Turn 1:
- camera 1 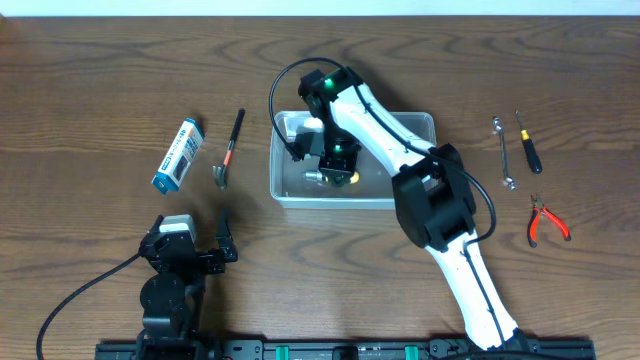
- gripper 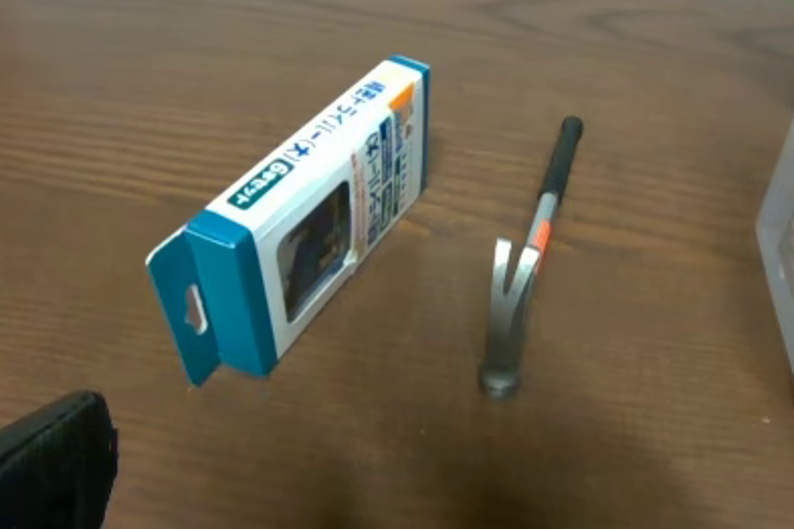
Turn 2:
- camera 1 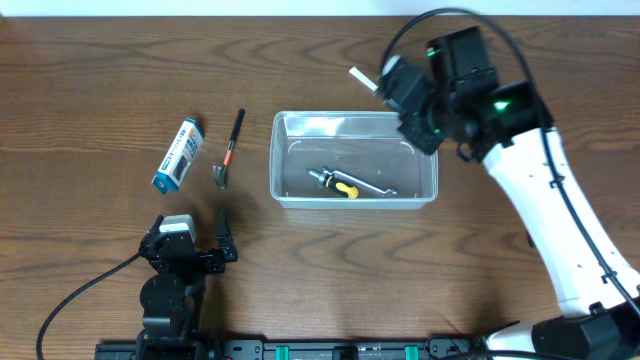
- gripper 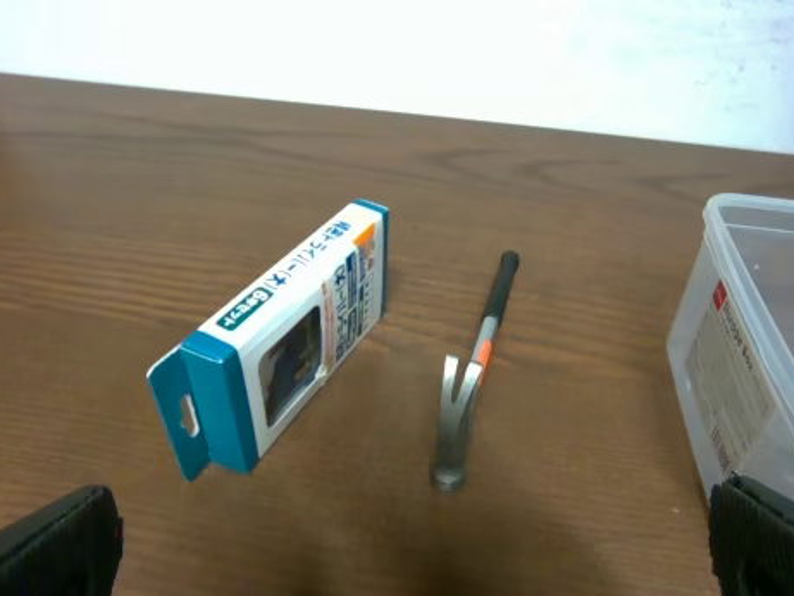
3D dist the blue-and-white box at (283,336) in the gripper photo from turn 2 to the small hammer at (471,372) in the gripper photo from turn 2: 83 mm
